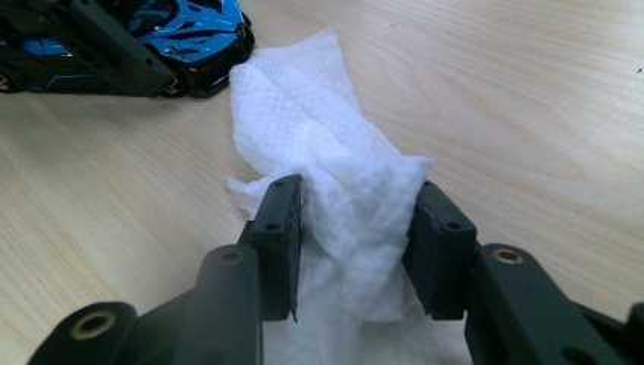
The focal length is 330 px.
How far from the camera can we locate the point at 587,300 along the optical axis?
0.096 m

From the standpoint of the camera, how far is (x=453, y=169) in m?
0.124

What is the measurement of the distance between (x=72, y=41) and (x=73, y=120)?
0.160 feet

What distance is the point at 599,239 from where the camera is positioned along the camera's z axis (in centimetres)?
10.5

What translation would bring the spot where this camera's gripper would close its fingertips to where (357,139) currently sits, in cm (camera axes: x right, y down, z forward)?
(0.4, -2.1, 0.3)

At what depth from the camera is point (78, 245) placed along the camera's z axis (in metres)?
0.119

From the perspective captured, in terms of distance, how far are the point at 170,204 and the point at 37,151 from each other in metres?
0.075

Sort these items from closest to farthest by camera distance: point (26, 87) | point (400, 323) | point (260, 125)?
point (400, 323) → point (260, 125) → point (26, 87)

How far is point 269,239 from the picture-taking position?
0.220 feet

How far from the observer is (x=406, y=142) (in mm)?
133

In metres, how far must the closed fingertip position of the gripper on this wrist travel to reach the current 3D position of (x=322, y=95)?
0.052

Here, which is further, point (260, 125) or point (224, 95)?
point (224, 95)

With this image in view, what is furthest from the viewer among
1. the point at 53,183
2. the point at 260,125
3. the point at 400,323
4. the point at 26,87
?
the point at 26,87

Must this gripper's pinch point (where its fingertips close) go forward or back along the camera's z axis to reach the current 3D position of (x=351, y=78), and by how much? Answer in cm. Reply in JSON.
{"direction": "forward", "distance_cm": 4.3}

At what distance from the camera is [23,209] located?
0.426ft

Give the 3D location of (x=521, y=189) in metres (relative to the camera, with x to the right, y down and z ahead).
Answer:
(0.071, 0.003, 0.117)

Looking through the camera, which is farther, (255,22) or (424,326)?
(255,22)

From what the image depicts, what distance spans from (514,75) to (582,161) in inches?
1.95

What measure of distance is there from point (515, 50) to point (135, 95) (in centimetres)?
17.5

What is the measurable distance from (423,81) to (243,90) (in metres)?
0.083

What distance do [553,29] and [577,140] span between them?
72mm

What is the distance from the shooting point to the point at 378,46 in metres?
0.166

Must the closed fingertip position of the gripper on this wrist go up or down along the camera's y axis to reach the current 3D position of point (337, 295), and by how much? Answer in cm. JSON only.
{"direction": "down", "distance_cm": 2.3}

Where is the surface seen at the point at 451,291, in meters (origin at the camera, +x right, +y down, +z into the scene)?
(0.028, 0.023, 0.070)

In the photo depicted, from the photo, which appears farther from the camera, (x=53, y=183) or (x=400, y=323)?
(x=53, y=183)

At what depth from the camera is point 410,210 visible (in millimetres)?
80

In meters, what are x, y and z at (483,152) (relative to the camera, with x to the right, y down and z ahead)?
(0.062, -0.011, 0.127)
